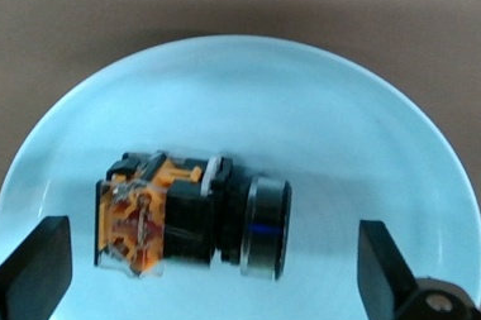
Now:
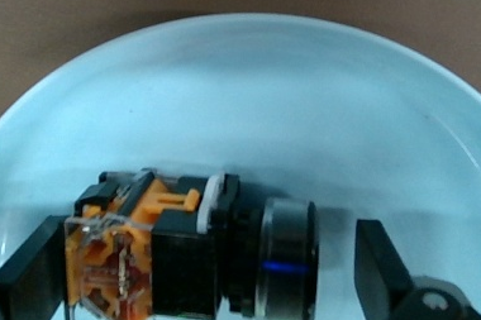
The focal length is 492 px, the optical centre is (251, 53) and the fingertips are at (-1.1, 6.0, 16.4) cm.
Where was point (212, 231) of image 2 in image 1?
[211, 196]
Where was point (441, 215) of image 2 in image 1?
[385, 198]
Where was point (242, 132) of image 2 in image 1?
[236, 126]
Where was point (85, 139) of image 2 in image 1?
[114, 126]
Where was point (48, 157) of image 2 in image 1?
[85, 139]
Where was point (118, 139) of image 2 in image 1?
[139, 127]
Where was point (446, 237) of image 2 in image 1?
[390, 215]
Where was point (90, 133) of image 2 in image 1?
[118, 121]
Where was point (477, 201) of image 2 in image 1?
[414, 190]
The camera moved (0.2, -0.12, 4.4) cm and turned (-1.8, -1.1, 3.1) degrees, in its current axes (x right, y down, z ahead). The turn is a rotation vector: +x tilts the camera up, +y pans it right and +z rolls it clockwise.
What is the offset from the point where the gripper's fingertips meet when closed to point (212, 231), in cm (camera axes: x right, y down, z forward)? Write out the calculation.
In image 1: (211, 196)
Lens distortion: small
Corrected for the turn = (211, 196) rotated by (1.8, 1.1, -3.1) degrees = (228, 181)
Disparity in y = 181 - 231 = -50 px
Pixels from centre = 181 - 53 = 128 px
Depth = (focal length × move down - pixels from centre × move ahead) / disparity = (492 × (-0.12) - 128 × 4.4) / (-50) = (-59.04 - 563.2) / (-50) = -622.24 / (-50) = 12.4 cm
Right of the camera = (x - centre x) × depth / focal length = (212 - 251) × 12.4 / 492 = -1.0 cm
Down from the camera = (y - centre y) × depth / focal length = (231 - 53) × 12.4 / 492 = 4.5 cm
Offset = (right, down, depth) - fingertips = (-1.0, 4.5, 12.4) - (-1.1, 6.0, 16.4) = (0.1, -1.5, -4.0) cm
Between the fingers? no
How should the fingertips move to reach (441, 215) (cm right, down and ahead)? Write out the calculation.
In image 1: (385, 198)
Lens distortion: small
Corrected for the turn = (385, 198) rotated by (1.8, 1.1, -3.1) degrees = (401, 174)
Disparity in y = 174 - 215 = -41 px
Pixels from centre = 174 - 53 = 121 px
Depth = (focal length × move down - pixels from centre × move ahead) / disparity = (492 × (-0.12) - 121 × 4.4) / (-41) = (-59.04 - 532.4) / (-41) = -591.44 / (-41) = 14.4 cm
Right of the camera = (x - centre x) × depth / focal length = (441 - 251) × 14.4 / 492 = 5.6 cm
Down from the camera = (y - centre y) × depth / focal length = (215 - 53) × 14.4 / 492 = 4.7 cm
Offset = (right, down, depth) - fingertips = (5.6, 4.7, 14.4) - (-1.1, 6.0, 16.4) = (6.7, -1.3, -2.0) cm
Between the fingers? no
